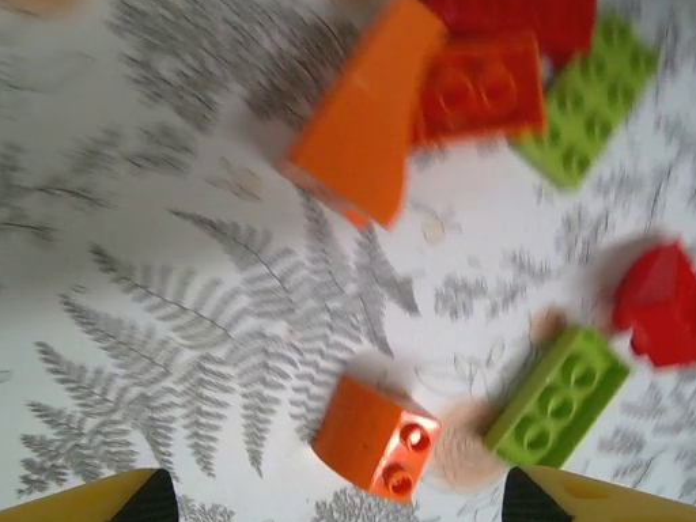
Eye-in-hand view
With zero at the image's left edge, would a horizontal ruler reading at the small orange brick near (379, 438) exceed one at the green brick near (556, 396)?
No.
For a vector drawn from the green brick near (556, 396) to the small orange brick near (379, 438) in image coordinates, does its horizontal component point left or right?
Left.
